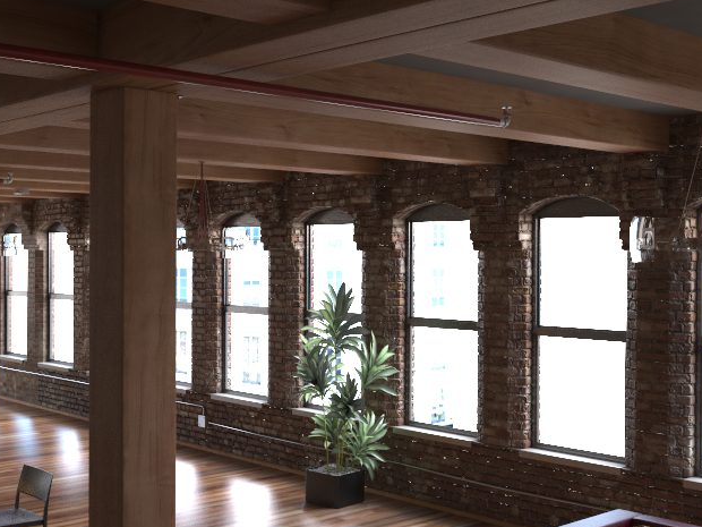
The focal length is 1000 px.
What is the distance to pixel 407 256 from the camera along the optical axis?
9.83 meters

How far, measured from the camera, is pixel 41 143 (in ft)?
23.7

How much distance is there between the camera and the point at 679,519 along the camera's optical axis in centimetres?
768

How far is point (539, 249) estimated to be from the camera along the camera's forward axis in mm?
8782

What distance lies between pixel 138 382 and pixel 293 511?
5049 millimetres

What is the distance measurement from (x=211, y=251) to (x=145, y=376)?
144 inches

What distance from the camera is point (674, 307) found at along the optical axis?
7732 mm

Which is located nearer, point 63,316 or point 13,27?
point 13,27

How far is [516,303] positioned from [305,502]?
9.08 ft

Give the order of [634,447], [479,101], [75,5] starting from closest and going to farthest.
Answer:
[75,5]
[479,101]
[634,447]

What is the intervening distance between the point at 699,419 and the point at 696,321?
2.42 feet

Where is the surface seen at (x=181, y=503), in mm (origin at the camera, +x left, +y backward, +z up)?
(1592, -9343, -2256)

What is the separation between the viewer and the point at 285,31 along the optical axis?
339cm

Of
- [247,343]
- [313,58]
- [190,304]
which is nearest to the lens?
[313,58]

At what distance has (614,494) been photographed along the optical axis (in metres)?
8.07

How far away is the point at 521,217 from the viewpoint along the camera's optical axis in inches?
342

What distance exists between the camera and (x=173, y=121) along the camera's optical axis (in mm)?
4543

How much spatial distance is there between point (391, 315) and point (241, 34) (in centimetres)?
643

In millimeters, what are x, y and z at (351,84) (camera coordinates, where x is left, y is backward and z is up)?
(-1, -5342, 951)

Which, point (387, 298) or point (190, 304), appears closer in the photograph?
point (387, 298)

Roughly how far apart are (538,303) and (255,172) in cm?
341

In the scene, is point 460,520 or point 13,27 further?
point 460,520

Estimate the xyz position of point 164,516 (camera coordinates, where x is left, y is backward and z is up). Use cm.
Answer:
(85, -453, -115)
